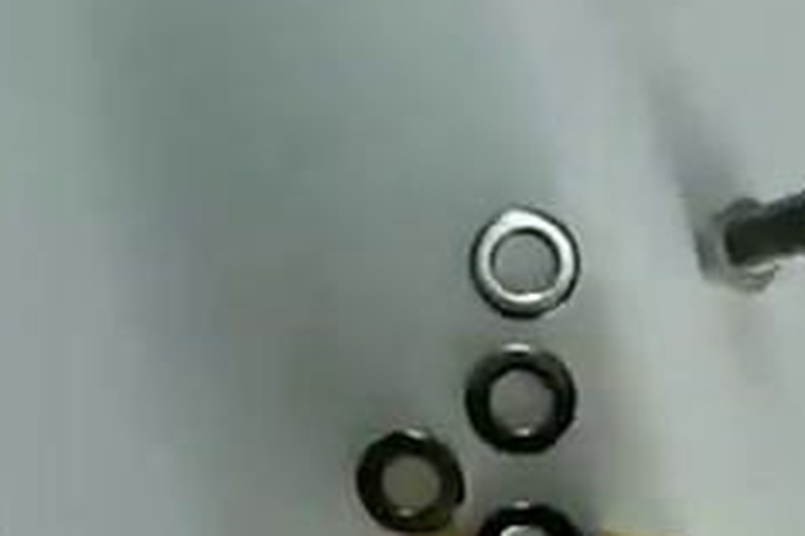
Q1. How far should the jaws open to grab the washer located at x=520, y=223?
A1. 19 mm.

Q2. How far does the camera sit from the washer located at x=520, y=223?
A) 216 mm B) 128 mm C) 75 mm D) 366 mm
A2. B

